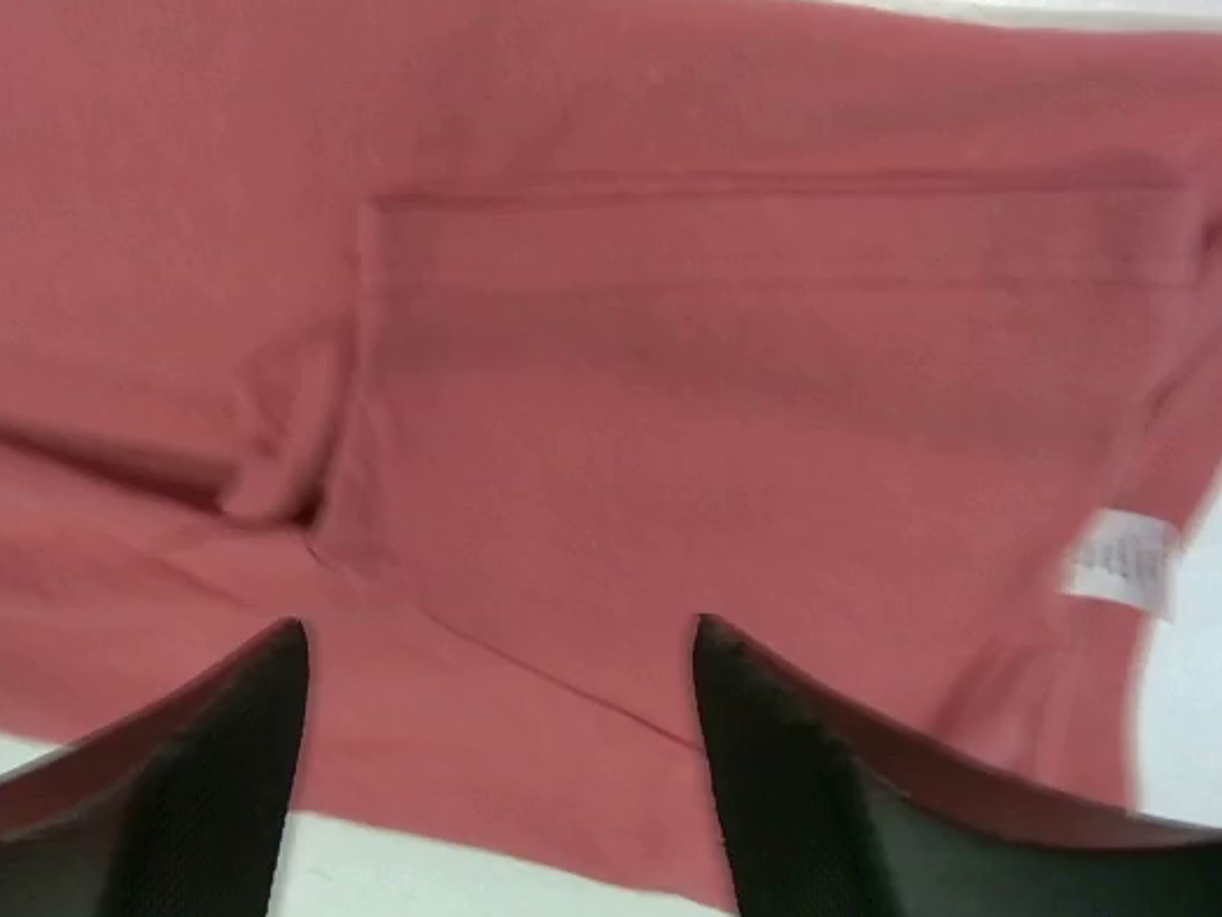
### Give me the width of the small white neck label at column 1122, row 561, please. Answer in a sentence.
To grasp the small white neck label at column 1122, row 561, the gripper must open about 3cm.

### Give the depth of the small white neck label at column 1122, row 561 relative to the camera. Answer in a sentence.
The estimated depth of the small white neck label at column 1122, row 561 from the camera is 24cm.

